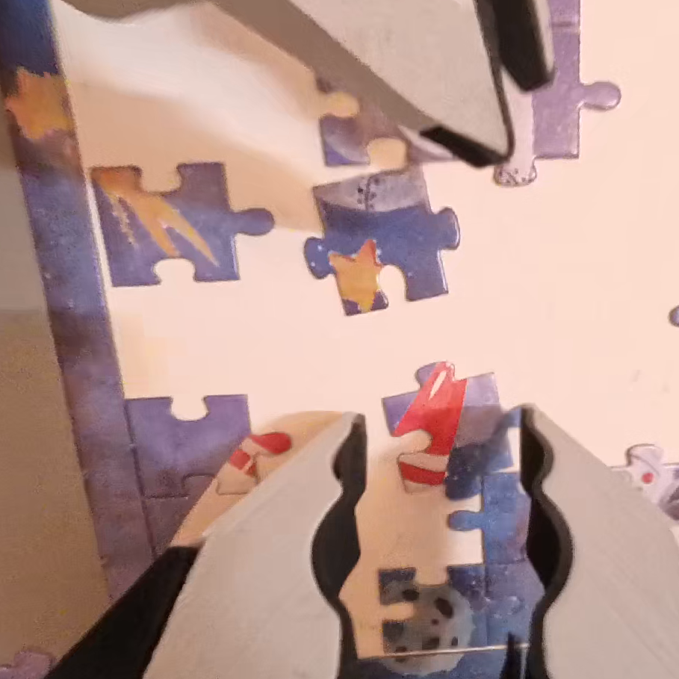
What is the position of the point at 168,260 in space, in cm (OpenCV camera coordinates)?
(-4.0, -1.7, 17.0)

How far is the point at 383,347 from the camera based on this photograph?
16.4 cm

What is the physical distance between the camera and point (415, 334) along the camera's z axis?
16.3cm

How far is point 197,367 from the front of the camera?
0.170 metres

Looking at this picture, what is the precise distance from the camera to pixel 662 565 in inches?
2.99

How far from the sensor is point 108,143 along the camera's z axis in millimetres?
170

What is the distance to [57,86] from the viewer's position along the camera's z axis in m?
0.171

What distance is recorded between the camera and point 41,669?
179 millimetres

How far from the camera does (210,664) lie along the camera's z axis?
71 millimetres

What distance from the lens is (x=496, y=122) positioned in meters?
0.100
